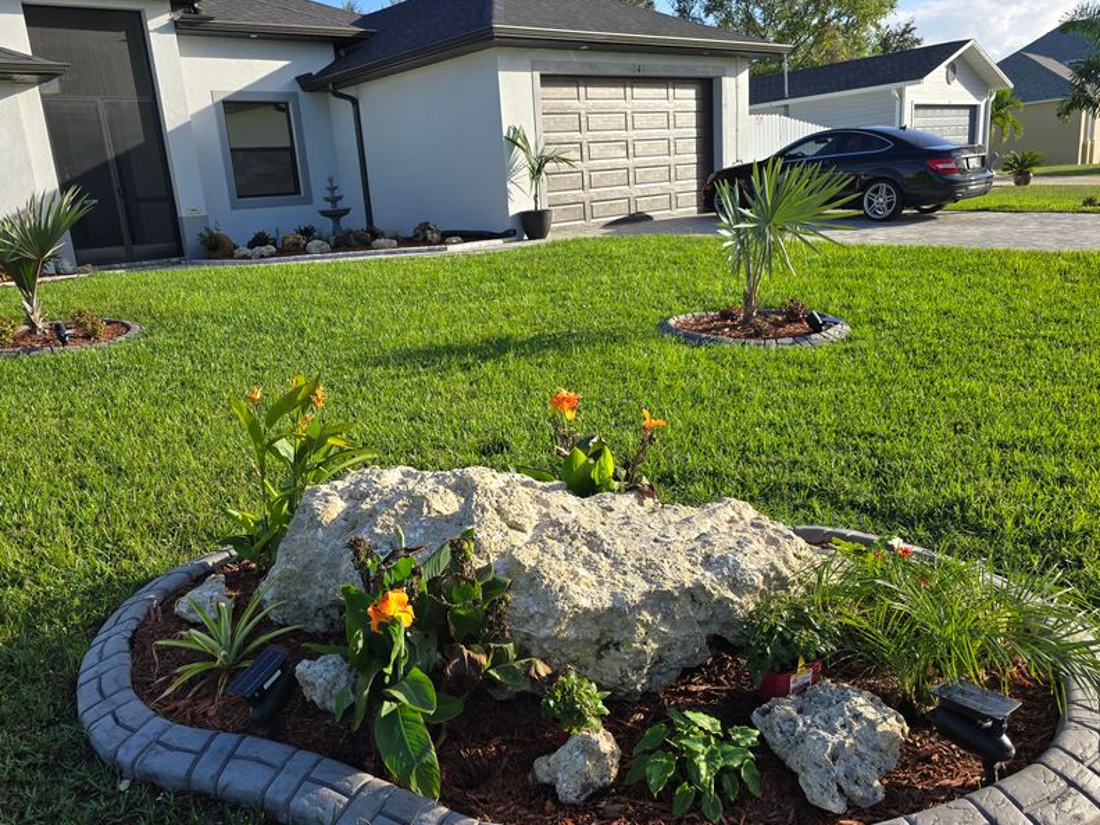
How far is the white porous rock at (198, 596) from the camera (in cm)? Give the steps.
Opposite edges: (174, 613), (224, 577)
Actual size ≈ 21.9 cm
Apparent size = √((224 - 174)² + (613 - 577)²) = 62 px
Focal length ≈ 870 px
Distance from the camera = focal length × actual size / apparent size = 870 × 21.9 / 62 = 307.3 cm
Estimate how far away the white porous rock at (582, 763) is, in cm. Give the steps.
Opposite edges: (537, 781), (612, 735)
Actual size ≈ 22.9 cm
Apparent size = √((612 - 537)² + (781 - 735)²) = 88 px
Distance from the camera = focal length × actual size / apparent size = 870 × 22.9 / 88 = 226.4 cm
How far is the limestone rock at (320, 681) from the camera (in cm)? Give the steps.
Opposite edges: (335, 654), (335, 715)
Actual size ≈ 18.1 cm
Apparent size = 715 - 654 = 61 px
Distance from the camera = focal length × actual size / apparent size = 870 × 18.1 / 61 = 258.1 cm
